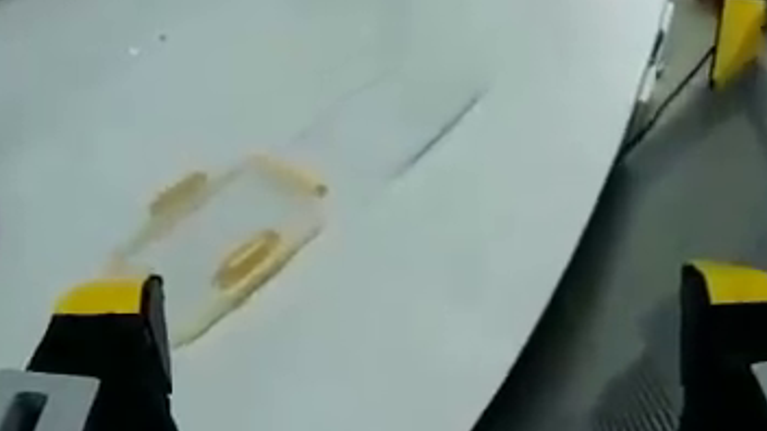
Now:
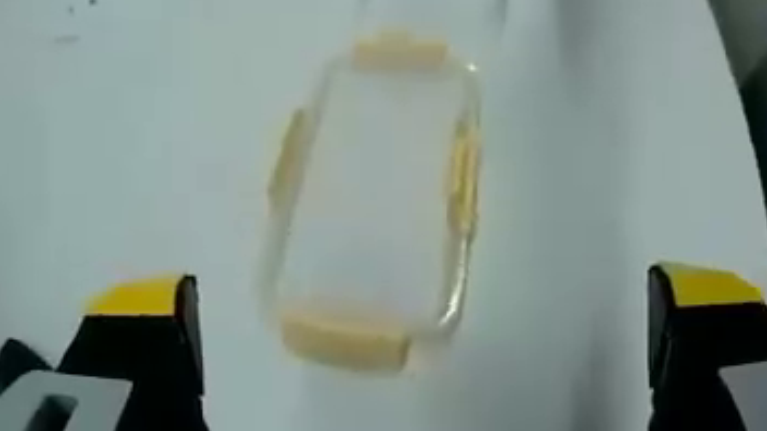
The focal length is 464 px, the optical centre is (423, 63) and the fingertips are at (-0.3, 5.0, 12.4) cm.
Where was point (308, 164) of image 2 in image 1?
[194, 212]
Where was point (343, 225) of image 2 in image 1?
[178, 251]
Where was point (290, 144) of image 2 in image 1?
[182, 190]
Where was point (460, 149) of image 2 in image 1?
[261, 243]
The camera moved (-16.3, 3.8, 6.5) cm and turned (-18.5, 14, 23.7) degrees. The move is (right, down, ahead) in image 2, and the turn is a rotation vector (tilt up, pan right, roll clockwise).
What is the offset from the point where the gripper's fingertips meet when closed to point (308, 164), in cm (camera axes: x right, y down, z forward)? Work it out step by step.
Match in image 1: (194, 212)
Lens distortion: too large to triangulate
Estimated depth ~ 27.0 cm
Right of the camera ~ -7.0 cm
Down from the camera ~ 6.1 cm
Offset = (right, down, depth) - fingertips = (-7.0, 6.1, 27.0) - (-0.3, 5.0, 12.4) = (-6.7, 1.1, 14.6) cm
Between the fingers? no
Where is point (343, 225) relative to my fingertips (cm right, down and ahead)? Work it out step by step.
Match in image 1: (178, 251)
Lens distortion: too large to triangulate
Estimated depth ~ 24.4 cm
Right of the camera ~ -4.5 cm
Down from the camera ~ 9.0 cm
Offset = (right, down, depth) - fingertips = (-4.5, 9.0, 24.4) - (-0.3, 5.0, 12.4) = (-4.2, 4.0, 12.0) cm
Between the fingers? no
